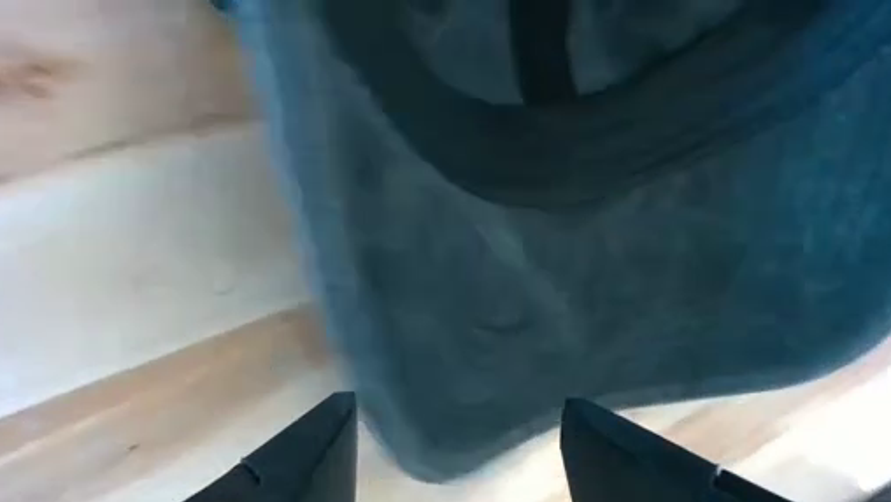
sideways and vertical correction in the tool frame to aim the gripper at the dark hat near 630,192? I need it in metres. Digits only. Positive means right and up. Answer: [0.051, 0.035]
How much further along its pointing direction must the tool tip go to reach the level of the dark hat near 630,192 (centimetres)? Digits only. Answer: 6.7
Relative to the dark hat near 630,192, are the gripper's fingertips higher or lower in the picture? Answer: lower
